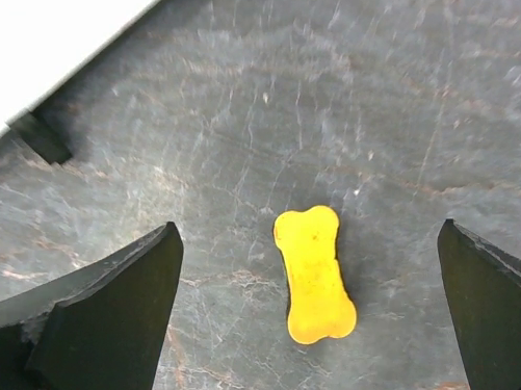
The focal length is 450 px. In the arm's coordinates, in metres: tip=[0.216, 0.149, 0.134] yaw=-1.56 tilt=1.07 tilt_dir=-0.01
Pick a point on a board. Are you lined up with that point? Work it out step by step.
Board: at (0, 16)
Going straight down, the gripper lands at: (307, 246)
Gap right in the picture ≈ -0.153 m
Gap up in the picture ≈ 0.112 m
Picture right, in the arm's axes = (cos(yaw), sin(yaw)) = (cos(-1.56), sin(-1.56)) = (0.011, -1.000)
Picture up, in the arm's axes = (-sin(yaw), cos(yaw)) = (1.000, 0.011)
Move = gap right × picture right + gap up × picture up = -0.153 × (0.011, -1.000) + 0.112 × (1.000, 0.011) = (0.110, 0.154) m
Goal = tip + move = (0.216, 0.149) + (0.110, 0.154) = (0.326, 0.303) m
Length of the move = √(0.110² + 0.154²) = 0.189 m
Lined up (within 0.02 m)? 0.189 ≥ 0.02, so no
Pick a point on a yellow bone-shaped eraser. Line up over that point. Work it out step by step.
Yellow bone-shaped eraser: at (313, 276)
Going straight down, the gripper lands at: (307, 246)
Gap right in the picture ≈ 0.004 m
Gap up in the picture ≈ -0.016 m
Picture right, in the arm's axes = (cos(yaw), sin(yaw)) = (cos(-1.56), sin(-1.56)) = (0.011, -1.000)
Picture up, in the arm's axes = (-sin(yaw), cos(yaw)) = (1.000, 0.011)
Move = gap right × picture right + gap up × picture up = 0.004 × (0.011, -1.000) + (-0.016) × (1.000, 0.011) = (-0.016, -0.004) m
Goal = tip + move = (0.216, 0.149) + (-0.016, -0.004) = (0.200, 0.145) m
Length of the move = √((-0.016)² + (-0.004)²) = 0.016 m
Lined up before moving (within 0.02 m)? 0.016 < 0.02, so yes
